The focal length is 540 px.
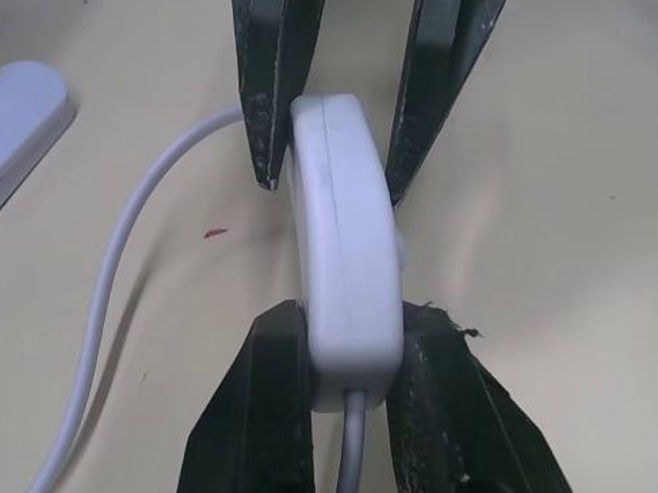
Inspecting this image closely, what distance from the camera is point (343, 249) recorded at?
0.080 meters

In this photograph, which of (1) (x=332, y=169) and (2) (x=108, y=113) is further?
(2) (x=108, y=113)

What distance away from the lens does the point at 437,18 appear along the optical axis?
94 mm

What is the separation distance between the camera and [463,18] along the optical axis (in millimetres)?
96

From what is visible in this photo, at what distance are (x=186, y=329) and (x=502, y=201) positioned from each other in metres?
0.095

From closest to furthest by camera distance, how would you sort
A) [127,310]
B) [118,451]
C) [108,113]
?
[118,451] → [127,310] → [108,113]

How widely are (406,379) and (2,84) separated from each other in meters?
0.179

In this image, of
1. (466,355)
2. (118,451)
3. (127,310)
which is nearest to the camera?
(466,355)

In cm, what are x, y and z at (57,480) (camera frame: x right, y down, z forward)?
(-6.2, 5.4, 11.7)

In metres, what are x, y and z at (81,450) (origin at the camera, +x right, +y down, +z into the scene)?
(-0.059, 0.048, 0.121)

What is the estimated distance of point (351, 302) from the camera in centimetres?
7.6

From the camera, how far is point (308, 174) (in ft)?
0.292

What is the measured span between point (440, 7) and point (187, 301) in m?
0.095

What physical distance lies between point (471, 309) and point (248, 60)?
3.19 inches

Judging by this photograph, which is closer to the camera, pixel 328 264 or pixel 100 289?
pixel 328 264

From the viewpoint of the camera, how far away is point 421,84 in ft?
0.305

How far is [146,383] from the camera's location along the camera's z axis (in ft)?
0.427

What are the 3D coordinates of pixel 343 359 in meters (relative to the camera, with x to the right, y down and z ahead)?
(0.002, 0.016, 0.074)

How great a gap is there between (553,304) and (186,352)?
0.093 m

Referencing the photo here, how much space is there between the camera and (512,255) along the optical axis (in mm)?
144

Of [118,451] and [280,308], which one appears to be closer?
[280,308]

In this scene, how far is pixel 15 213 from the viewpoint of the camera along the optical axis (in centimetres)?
16.9
